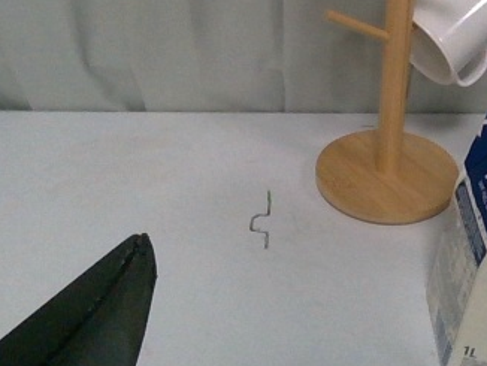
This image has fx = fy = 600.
Q1. Which side of the image, right or left, is farther from the cup?
A1. left

Q2. To push the cup toward the gripper, which side of it should your hand go on, left or right, as seen from the camera?
A2. right

